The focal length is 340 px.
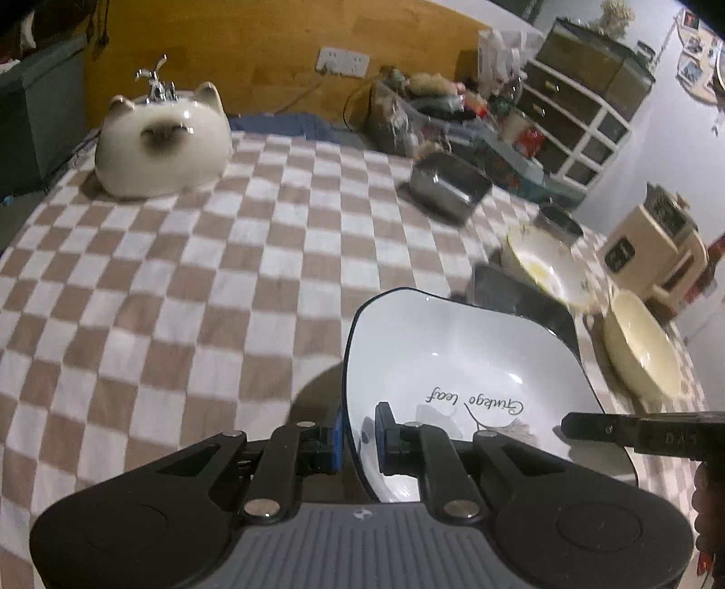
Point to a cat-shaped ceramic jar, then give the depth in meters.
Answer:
(163, 145), 0.270 meters

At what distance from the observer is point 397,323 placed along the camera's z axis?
19.9 centimetres

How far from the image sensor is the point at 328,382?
0.827ft

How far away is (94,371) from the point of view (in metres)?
0.196

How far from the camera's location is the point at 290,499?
0.209ft

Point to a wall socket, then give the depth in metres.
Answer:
(343, 61), 0.835 metres

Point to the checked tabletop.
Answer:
(181, 295)

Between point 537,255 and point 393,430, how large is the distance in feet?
1.398

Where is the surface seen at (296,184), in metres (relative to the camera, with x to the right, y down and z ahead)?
(-0.079, -0.182, 0.386)

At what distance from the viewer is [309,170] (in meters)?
0.413

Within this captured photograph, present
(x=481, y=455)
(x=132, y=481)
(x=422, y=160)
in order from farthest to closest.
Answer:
(x=422, y=160), (x=481, y=455), (x=132, y=481)

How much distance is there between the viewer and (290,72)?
0.823m

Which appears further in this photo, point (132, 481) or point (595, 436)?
point (595, 436)

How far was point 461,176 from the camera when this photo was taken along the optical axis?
48.4cm

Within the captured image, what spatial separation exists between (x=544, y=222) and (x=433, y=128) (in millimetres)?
508

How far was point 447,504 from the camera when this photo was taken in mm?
61

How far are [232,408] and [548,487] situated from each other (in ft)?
0.675

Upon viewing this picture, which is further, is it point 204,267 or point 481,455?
point 204,267

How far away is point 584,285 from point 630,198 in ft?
2.146

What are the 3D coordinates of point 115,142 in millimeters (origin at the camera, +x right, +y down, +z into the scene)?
(-259, -201, 246)
